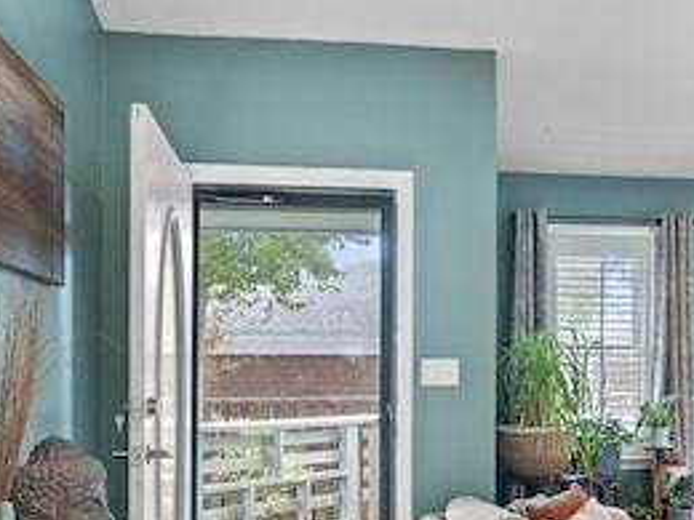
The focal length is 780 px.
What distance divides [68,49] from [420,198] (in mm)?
1425

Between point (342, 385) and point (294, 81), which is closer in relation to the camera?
point (294, 81)

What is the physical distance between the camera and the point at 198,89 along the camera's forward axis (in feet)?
11.2

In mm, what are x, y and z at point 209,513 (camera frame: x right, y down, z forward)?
(-872, 1632, 4893)

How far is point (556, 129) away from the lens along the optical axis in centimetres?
437

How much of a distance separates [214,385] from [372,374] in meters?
1.02

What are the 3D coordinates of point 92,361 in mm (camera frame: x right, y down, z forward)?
(-978, 408, 3086)

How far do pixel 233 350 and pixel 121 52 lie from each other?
6.74 feet

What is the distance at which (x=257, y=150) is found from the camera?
3372 millimetres

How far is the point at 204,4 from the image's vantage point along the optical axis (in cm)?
318

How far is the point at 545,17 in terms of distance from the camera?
3171mm

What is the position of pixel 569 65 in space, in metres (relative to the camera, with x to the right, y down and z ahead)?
(1.01, -0.86, 3.59)

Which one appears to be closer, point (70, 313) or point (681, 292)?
point (70, 313)

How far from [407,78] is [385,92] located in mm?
109

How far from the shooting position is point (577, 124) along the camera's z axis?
4.28m

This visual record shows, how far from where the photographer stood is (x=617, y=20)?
3191 mm

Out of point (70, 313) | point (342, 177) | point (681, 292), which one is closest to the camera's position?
point (70, 313)

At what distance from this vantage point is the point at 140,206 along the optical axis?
2504 millimetres

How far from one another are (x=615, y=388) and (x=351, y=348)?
1747 millimetres

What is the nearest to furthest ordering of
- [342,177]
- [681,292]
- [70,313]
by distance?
[70,313]
[342,177]
[681,292]

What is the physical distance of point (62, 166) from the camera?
8.66 ft

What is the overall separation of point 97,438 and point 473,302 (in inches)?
63.9

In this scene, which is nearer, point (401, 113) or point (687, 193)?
point (401, 113)
